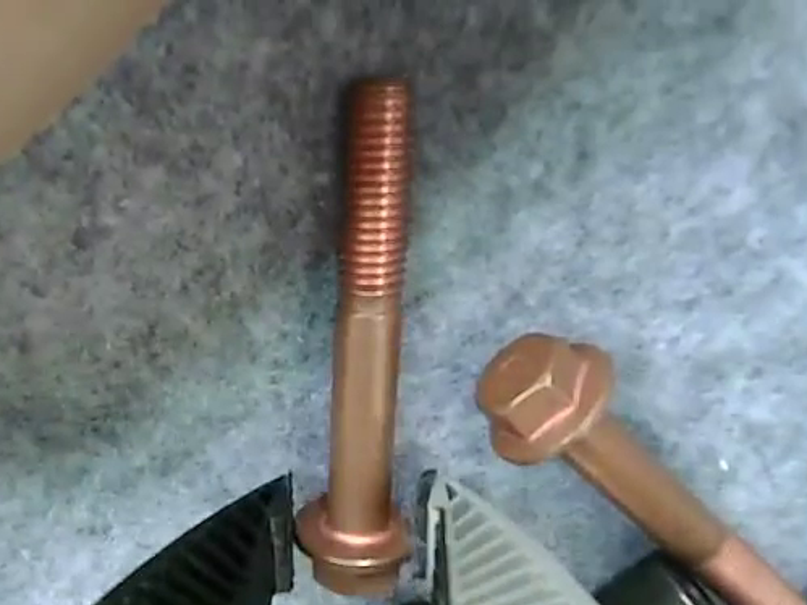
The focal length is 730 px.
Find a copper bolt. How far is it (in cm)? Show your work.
Location: (371, 324)
Endpoints: (352, 594), (356, 84)
Size in the image = √((356 - 352)² + (594 - 84)²) = 510 px
Physical size ≈ 7.1 cm
Distance = focal length · physical size / size in the image = 730 · 7.1 / 510 = 10.2 cm
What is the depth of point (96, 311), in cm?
11.0
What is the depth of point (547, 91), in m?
0.095
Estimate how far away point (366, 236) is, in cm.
9.6
